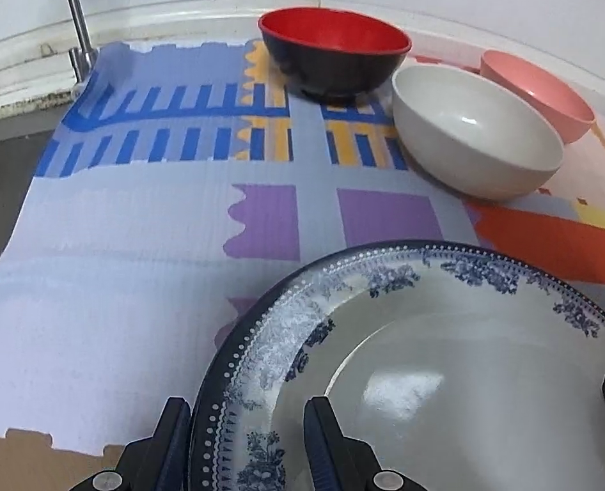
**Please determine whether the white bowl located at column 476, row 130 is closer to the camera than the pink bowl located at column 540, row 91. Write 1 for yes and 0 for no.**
1

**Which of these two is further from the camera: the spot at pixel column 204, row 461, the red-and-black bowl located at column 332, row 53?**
red-and-black bowl located at column 332, row 53

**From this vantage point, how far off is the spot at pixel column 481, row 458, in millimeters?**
123

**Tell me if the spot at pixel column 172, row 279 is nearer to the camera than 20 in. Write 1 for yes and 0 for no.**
1

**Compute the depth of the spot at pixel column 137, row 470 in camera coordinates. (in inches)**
2.8

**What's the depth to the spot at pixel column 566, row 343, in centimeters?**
14.9

